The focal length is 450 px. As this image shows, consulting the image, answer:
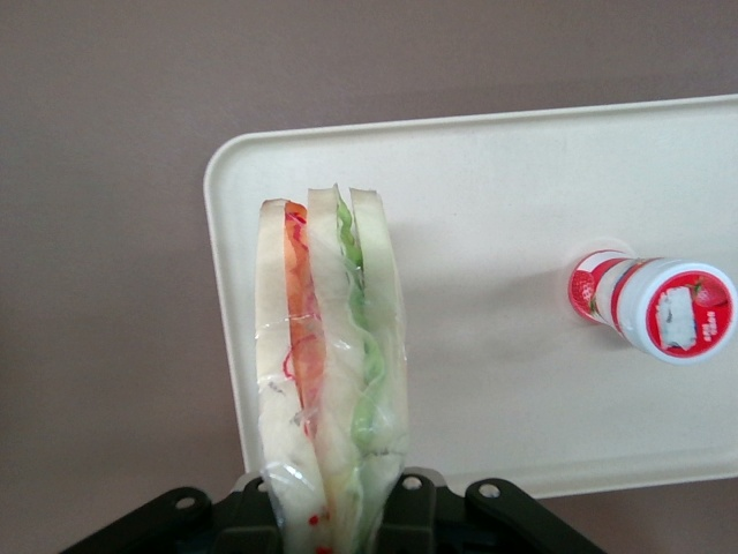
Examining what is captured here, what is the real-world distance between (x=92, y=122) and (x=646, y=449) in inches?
17.27

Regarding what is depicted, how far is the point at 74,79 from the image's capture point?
0.895ft

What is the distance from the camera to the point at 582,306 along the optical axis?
28.9 centimetres

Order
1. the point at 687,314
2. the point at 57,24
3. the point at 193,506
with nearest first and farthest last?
the point at 193,506
the point at 687,314
the point at 57,24

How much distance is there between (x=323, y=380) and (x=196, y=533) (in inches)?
1.76

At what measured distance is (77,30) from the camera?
26.9 cm

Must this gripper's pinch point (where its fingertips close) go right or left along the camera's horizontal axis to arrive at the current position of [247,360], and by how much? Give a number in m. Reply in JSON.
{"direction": "left", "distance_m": 0.072}

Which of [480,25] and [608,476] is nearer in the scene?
[480,25]

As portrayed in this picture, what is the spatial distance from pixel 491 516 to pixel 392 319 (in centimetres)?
5.2

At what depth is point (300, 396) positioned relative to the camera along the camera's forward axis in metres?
0.107

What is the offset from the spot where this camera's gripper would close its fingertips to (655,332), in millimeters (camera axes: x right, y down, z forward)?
(155, -28, 61)

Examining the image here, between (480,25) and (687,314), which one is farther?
(480,25)

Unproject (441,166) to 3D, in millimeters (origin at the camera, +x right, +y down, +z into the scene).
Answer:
(44, -75, 287)

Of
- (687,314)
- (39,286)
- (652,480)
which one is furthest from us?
(652,480)

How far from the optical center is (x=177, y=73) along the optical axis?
0.901ft

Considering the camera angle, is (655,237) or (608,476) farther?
(608,476)

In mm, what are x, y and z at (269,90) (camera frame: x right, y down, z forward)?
(-64, -121, 278)

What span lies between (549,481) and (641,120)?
10.14 inches

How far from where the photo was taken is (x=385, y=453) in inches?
4.17

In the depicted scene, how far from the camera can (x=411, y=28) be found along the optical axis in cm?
27.5

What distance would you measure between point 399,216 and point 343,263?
0.170 meters

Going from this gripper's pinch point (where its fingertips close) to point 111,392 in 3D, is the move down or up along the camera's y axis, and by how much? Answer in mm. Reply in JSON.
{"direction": "down", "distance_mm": 23}

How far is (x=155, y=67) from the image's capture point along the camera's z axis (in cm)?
27.3

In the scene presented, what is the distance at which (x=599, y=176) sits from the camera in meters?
0.292

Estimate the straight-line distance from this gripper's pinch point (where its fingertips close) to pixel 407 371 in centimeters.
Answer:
15.0

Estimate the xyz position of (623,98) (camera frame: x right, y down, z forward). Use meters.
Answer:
(0.162, -0.120, 0.287)

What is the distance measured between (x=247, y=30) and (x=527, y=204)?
20.7 cm
